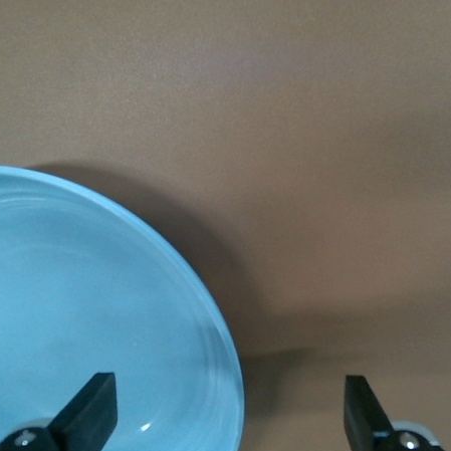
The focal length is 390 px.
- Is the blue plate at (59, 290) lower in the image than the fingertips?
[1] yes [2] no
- 2
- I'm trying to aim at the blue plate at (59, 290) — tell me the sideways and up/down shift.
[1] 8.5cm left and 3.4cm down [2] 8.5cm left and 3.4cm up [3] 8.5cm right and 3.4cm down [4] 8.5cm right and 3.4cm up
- 2
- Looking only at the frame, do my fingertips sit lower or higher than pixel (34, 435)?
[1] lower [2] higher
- 2
